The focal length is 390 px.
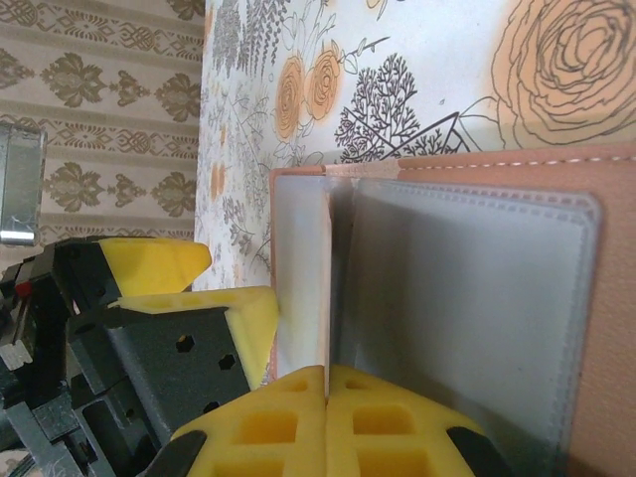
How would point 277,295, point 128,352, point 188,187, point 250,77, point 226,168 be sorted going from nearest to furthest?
point 128,352 < point 277,295 < point 250,77 < point 226,168 < point 188,187

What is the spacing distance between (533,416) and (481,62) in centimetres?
6.8

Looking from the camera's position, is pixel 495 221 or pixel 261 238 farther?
pixel 261 238

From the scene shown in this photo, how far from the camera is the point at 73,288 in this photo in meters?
0.207

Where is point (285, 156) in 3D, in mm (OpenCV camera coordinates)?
(-17, -40, 191)

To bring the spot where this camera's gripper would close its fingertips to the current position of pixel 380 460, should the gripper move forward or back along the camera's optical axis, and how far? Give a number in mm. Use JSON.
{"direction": "back", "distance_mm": 36}

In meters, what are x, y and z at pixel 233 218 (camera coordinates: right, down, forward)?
(-0.068, -0.015, 0.299)

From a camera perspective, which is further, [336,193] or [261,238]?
[261,238]

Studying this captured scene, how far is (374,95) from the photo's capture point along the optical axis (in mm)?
117

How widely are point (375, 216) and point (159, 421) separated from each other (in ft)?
0.317

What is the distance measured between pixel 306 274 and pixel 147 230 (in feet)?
1.659

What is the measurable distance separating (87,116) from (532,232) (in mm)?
602

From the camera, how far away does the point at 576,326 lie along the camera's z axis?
0.057 m

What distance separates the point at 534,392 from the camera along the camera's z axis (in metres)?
0.063

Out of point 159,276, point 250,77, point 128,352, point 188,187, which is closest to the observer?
point 128,352

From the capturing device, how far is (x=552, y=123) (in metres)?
0.066

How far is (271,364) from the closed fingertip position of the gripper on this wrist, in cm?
9.8

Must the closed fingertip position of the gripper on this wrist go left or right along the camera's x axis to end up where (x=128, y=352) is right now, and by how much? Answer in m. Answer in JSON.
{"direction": "left", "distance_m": 0.059}

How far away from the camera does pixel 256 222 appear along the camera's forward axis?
23.8 cm

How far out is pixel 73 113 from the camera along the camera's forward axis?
515 mm

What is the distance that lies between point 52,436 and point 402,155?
147 mm

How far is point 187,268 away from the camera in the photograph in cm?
24.3

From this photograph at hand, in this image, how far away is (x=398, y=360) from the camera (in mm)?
97

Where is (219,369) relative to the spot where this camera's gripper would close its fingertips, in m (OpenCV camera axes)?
(-0.036, 0.010, 0.040)

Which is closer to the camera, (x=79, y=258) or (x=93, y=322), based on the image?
(x=93, y=322)

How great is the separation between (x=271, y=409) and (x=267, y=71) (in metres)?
0.201

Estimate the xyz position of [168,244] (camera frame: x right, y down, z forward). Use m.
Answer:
(-0.093, 0.004, 0.236)
